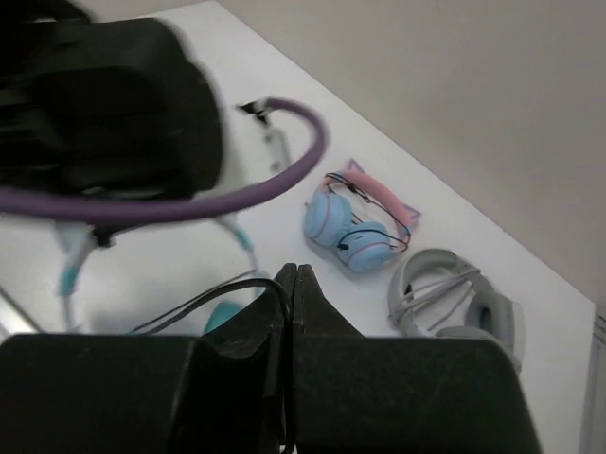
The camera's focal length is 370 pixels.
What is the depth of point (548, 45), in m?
0.56
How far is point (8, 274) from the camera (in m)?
0.42
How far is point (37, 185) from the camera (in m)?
0.16
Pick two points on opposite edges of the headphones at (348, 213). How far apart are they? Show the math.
Physical size ≈ 16.3 cm
Edges: (318, 190), (399, 252)
Apparent size = sqrt((399 - 318)^2 + (252 - 190)^2) = 102 px
